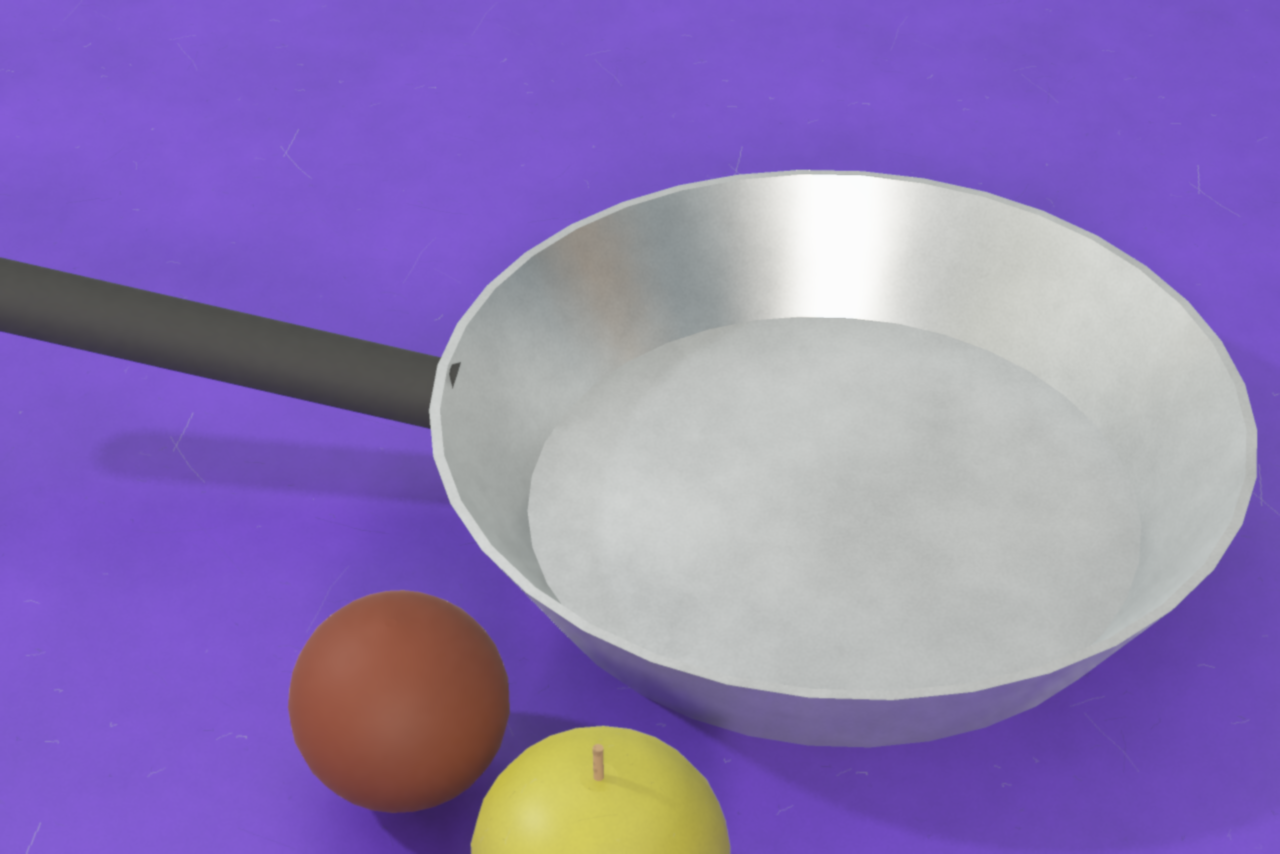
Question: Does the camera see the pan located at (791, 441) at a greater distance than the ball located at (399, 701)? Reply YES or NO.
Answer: YES

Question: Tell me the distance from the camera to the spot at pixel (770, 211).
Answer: Estimated at 73.1 cm.

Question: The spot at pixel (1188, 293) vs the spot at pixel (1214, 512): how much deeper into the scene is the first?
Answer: Around 13.8 cm, I think.

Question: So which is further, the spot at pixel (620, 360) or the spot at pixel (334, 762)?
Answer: Looks like the spot at pixel (620, 360).

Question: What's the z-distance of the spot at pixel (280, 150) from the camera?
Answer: Maybe 82.5 cm.

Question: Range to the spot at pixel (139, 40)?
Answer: I'd estimate 88.8 cm.

